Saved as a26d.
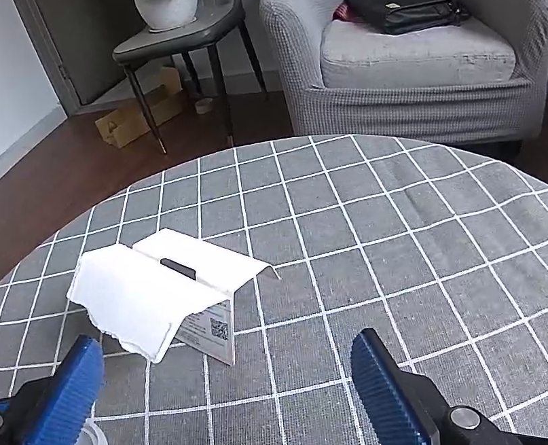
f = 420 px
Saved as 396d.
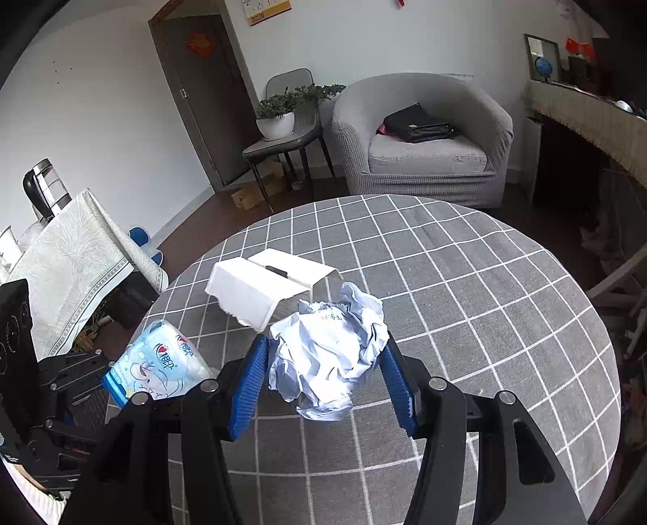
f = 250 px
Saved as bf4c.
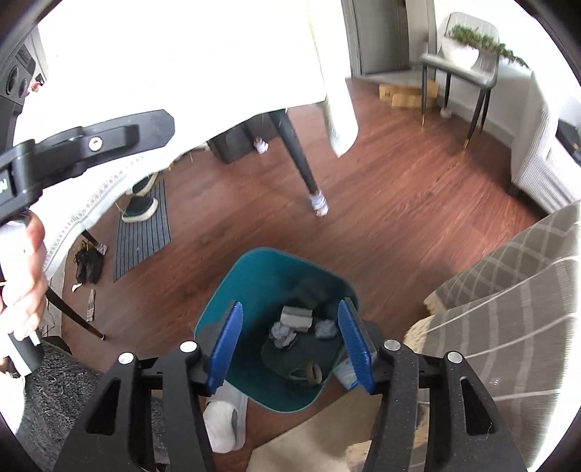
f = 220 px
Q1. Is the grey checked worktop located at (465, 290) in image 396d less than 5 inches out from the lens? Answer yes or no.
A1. no

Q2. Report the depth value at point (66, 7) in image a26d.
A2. 80.0 inches.

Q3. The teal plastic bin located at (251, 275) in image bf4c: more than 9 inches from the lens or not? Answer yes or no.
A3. yes

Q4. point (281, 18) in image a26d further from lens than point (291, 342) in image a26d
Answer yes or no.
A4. yes

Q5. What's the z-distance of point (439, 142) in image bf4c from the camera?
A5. Roughly 34.9 inches.

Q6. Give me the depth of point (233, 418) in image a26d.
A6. Approximately 7.0 inches.

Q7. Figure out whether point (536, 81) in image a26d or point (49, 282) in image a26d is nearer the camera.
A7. Point (49, 282) in image a26d is closest.

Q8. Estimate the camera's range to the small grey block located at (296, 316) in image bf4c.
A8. Its depth is about 20.6 inches.

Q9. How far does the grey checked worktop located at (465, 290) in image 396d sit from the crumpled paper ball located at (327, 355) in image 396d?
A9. That's roughly 5.5 inches.

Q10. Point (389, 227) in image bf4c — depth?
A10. That's 27.0 inches.

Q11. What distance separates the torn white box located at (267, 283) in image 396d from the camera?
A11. I'd say 6.5 inches.

